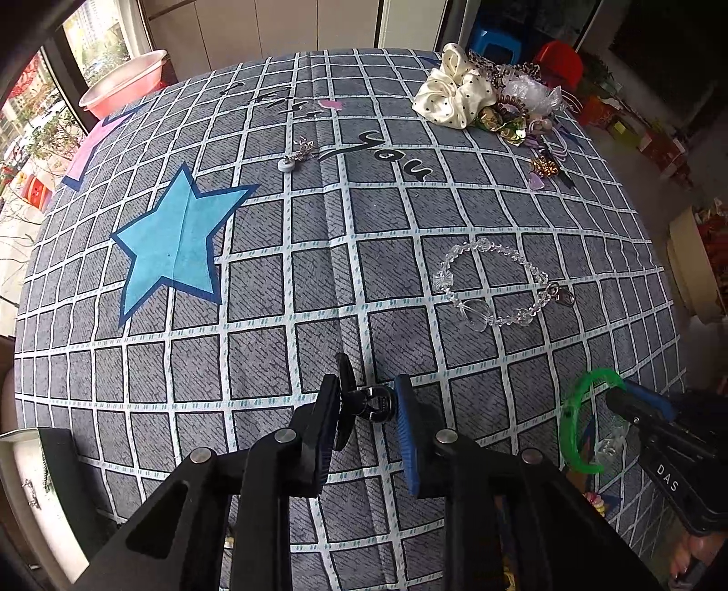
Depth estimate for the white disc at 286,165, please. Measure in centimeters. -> 17.3
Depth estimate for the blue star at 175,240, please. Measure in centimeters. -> 15.6
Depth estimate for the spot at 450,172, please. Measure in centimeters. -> 19.0
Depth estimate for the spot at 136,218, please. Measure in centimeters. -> 15.9
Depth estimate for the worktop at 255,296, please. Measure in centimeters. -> 15.1
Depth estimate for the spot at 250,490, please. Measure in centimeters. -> 5.1
